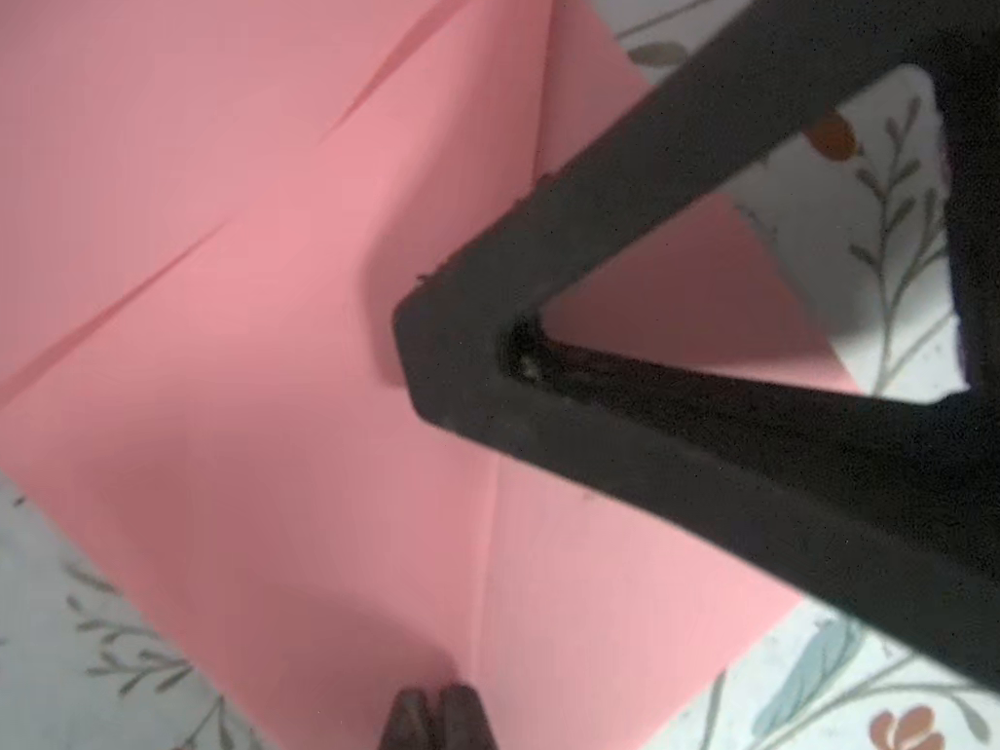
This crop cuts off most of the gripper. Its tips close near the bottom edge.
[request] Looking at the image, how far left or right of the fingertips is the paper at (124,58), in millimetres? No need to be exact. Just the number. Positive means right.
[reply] -39
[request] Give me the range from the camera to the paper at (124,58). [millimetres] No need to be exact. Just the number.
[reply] 83
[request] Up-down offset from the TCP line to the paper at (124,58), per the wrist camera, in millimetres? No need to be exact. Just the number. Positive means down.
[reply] -81
